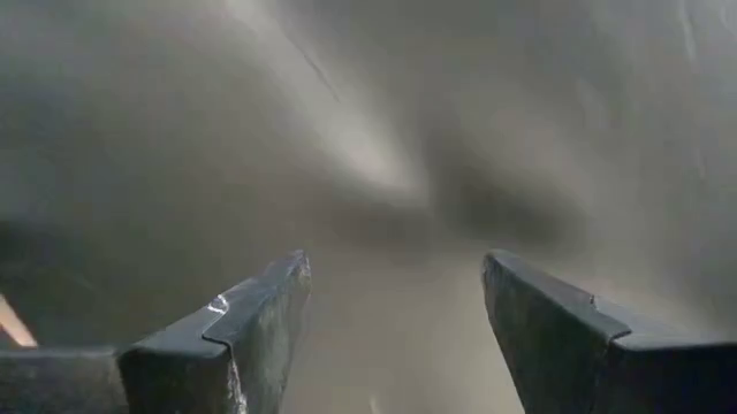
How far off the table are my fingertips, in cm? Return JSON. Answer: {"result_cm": 6.2}
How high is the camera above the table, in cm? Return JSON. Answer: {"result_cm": 16.8}
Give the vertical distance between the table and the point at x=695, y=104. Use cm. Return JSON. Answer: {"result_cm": 0.0}
